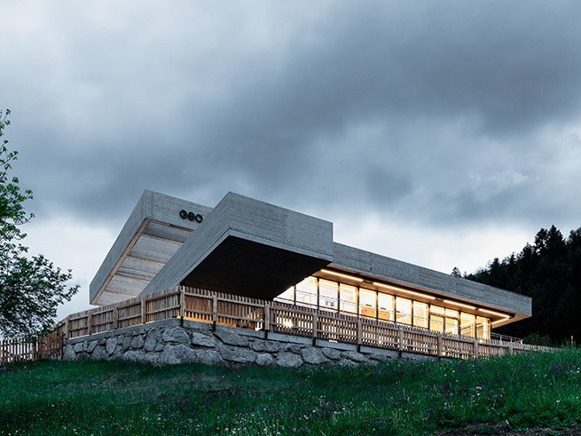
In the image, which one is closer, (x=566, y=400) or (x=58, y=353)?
(x=566, y=400)

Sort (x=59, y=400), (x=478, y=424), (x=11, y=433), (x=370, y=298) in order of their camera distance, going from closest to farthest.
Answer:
(x=478, y=424) < (x=11, y=433) < (x=59, y=400) < (x=370, y=298)

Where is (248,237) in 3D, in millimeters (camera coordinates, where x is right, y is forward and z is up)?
(-1413, 21809, -661)

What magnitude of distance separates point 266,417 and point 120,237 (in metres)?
25.3

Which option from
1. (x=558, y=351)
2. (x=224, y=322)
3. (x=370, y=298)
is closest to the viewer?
(x=558, y=351)

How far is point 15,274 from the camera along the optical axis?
52.7 ft

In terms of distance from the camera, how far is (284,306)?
2288cm

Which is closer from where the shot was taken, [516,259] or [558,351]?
[558,351]

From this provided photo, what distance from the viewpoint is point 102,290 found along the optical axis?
38.5 m

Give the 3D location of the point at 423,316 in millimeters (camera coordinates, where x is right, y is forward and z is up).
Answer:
(7084, 34769, -5248)

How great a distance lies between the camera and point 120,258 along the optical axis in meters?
33.9

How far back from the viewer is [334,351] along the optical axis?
23662 mm

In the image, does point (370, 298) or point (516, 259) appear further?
point (516, 259)

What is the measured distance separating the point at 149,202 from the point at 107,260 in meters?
10.1

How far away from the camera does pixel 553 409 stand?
948 centimetres

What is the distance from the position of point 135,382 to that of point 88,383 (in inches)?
71.6

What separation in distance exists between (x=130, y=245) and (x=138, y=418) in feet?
70.6

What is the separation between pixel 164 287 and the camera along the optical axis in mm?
27176

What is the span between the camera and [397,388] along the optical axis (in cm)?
1281

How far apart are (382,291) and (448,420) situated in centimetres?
2358

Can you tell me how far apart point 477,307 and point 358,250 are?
34.5ft

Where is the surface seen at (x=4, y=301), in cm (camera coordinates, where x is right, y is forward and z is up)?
(-715, 1597, -209)

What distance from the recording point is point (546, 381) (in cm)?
1153
